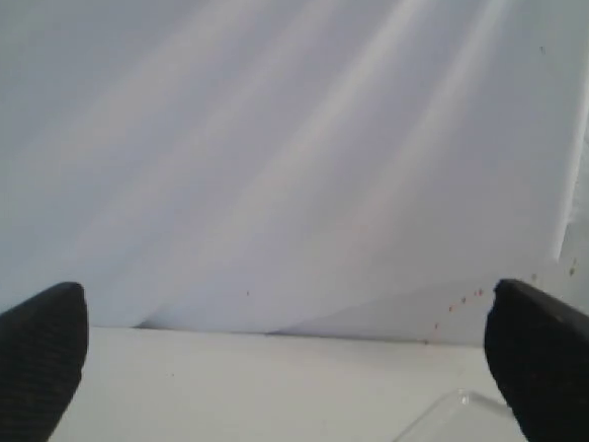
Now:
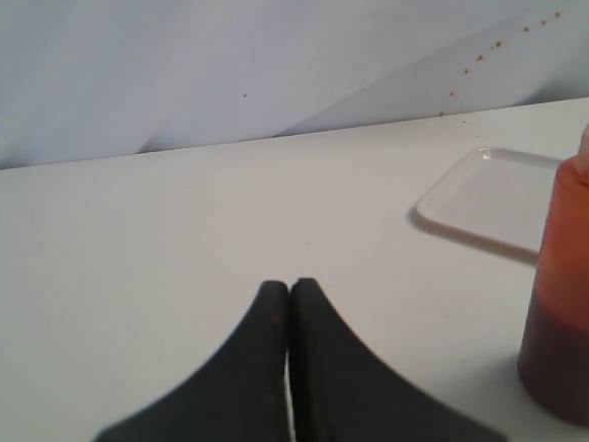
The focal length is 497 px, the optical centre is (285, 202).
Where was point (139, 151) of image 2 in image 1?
[137, 326]
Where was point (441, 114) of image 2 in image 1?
[426, 341]
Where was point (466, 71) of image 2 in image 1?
[450, 309]
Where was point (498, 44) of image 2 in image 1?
[480, 292]
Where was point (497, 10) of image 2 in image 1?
[480, 262]
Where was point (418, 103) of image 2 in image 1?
[405, 328]
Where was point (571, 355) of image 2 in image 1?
out of view
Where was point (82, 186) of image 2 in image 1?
hidden
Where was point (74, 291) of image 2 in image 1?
out of view
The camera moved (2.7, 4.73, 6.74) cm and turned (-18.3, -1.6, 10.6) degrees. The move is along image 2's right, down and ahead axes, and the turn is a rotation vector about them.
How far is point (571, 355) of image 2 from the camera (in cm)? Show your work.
Match in image 1: out of view, so can't triangulate
Depth ≈ 28.6 cm
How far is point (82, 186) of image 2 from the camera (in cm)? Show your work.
Match in image 1: hidden, so can't triangulate
Depth ≈ 64.8 cm
